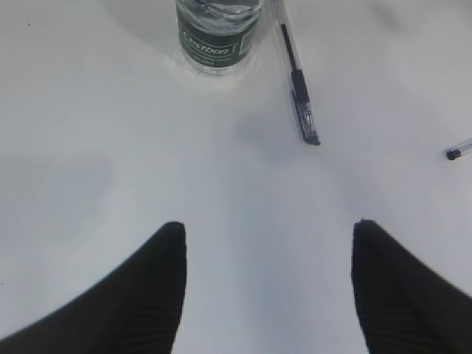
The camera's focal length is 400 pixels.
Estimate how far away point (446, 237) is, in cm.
34.4
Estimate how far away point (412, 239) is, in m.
0.339
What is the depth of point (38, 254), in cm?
29.5
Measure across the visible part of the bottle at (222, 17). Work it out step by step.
Actual size ≈ 5.5 cm
Endpoints: (177, 17), (258, 17)
Apparent size = 258 - 177 = 81 px
